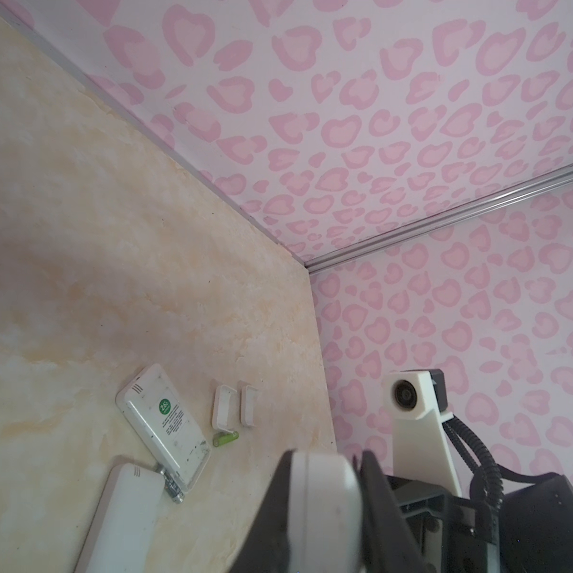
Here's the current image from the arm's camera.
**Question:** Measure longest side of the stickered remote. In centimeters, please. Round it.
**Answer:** About 13 cm

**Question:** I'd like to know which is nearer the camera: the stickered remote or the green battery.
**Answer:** The stickered remote

